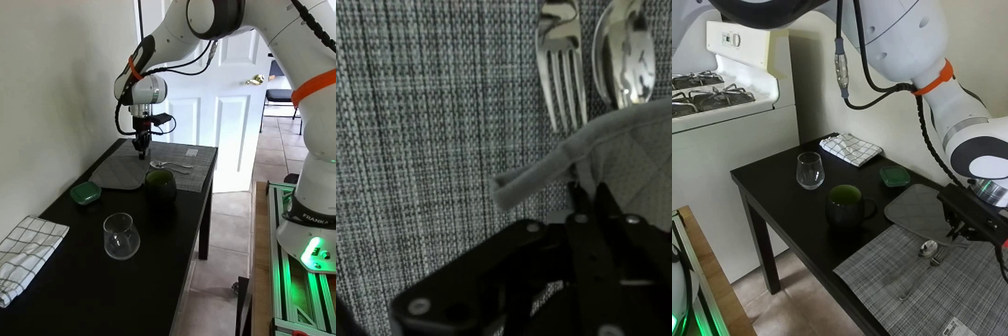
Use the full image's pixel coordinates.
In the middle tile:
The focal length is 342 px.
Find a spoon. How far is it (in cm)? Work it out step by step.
Position in the image: (625, 55)
Opposite edges: (592, 54), (655, 54)
Apparent size = 655 − 592 = 63 px
Actual size ≈ 3.0 cm
Distance = focal length × actual size / apparent size = 342 × 3.0 / 63 = 16.3 cm
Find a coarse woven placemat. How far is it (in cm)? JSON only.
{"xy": [399, 121], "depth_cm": 15.5}
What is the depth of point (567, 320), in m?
0.082
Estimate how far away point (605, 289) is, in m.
0.083
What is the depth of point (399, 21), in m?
0.142
